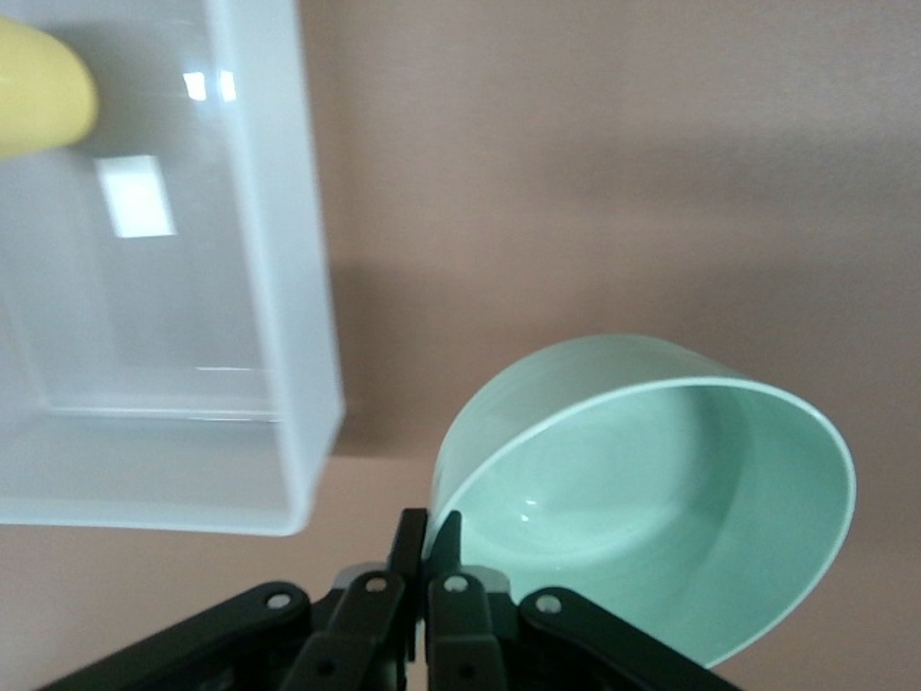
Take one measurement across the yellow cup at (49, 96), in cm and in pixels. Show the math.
True span ≈ 5.6 cm
Edge pixels: (49, 35), (49, 148)
Apparent span = 148 - 35 = 113 px
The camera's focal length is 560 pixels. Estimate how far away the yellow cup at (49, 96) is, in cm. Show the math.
Distance from the camera = focal length × true span / apparent span = 560 × 5.6 / 113 = 27.8 cm
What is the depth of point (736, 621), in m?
0.17
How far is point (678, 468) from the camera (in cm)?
19.1
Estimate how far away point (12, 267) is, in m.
0.35
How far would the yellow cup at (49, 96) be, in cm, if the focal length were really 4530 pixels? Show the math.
Distance from the camera = focal length × true span / apparent span = 4530 × 5.6 / 113 = 224.5 cm
